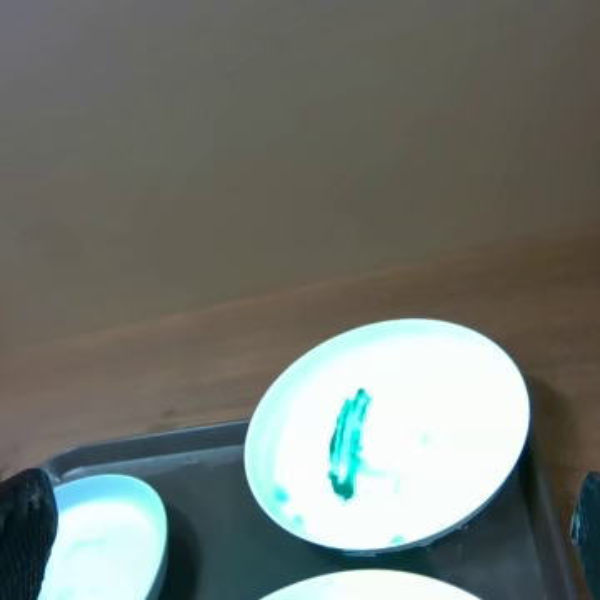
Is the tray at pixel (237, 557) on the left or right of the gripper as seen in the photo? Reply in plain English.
Horizontally, the tray at pixel (237, 557) is offset from the gripper to the left.
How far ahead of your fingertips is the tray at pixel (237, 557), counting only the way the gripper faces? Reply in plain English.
Ignoring sideways offset, the tray at pixel (237, 557) is ahead of the fingertips along the approach axis by 6.2in.
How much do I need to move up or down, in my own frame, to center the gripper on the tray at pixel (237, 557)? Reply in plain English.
Looking through the wrist camera, the vertical separation between the gripper's forward line and the tray at pixel (237, 557) is 8.1in down.
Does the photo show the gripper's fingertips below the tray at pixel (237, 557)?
No.
